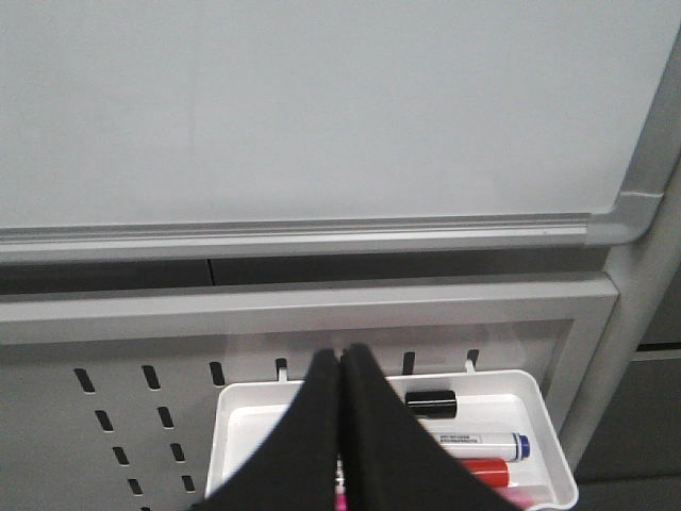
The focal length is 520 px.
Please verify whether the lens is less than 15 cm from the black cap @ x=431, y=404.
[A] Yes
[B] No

B

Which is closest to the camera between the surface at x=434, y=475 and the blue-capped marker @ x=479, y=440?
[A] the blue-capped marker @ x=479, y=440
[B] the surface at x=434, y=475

B

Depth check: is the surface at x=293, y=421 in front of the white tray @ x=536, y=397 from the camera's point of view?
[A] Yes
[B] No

A

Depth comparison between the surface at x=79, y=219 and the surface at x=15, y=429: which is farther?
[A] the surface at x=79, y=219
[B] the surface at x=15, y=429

B

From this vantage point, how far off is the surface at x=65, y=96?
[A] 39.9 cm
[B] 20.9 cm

B

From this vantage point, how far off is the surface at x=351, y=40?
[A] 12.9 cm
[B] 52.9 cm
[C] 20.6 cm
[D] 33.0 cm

C

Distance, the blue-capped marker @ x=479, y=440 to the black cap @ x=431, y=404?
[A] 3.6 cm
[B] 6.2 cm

A

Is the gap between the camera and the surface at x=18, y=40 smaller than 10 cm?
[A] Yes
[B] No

B

